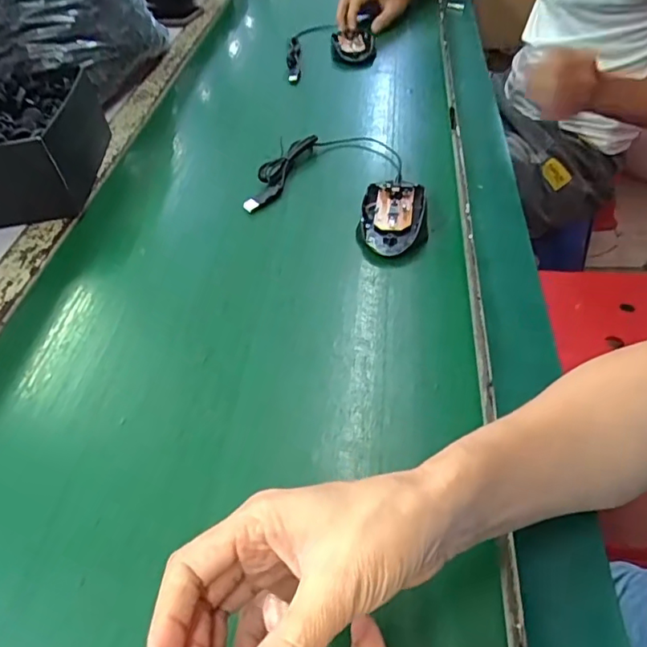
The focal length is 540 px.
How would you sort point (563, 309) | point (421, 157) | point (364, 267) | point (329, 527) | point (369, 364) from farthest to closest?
point (563, 309) → point (421, 157) → point (364, 267) → point (369, 364) → point (329, 527)

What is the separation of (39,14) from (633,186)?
1.680 meters

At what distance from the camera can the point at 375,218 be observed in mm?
530

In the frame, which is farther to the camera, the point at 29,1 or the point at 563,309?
the point at 563,309

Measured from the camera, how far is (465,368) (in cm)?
40.5

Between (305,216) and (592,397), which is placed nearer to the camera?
(592,397)

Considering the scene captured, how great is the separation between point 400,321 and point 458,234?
139 millimetres

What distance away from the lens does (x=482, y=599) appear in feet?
0.995

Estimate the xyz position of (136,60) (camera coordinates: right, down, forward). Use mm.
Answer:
(-277, -389, 797)

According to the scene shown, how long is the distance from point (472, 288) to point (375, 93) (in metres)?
0.382

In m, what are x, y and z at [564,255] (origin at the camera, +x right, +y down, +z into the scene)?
(0.464, -0.130, 1.035)

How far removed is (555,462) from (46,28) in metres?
0.783

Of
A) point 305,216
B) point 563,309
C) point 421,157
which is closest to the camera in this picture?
point 305,216

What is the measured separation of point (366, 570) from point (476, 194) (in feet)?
1.425

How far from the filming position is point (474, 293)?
0.462m

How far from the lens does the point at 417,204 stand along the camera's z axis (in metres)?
0.552

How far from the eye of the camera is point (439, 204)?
1.831 feet

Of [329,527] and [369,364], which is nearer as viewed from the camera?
[329,527]

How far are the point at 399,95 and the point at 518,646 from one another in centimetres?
65.3

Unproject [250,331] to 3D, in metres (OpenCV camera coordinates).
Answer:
(-0.061, 0.007, 0.454)

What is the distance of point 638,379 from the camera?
0.306 meters

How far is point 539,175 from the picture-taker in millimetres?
905

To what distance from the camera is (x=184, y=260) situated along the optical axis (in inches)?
20.04
